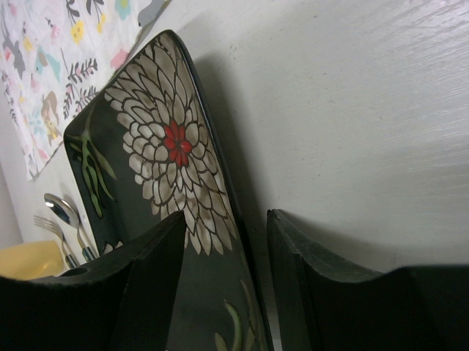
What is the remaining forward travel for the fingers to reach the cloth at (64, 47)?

20 cm

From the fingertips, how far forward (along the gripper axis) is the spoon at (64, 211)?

12 cm

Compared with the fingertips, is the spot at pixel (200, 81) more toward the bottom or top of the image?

top

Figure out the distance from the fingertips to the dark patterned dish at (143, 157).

9 cm

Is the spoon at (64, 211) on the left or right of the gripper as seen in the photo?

left

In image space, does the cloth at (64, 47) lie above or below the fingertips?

above

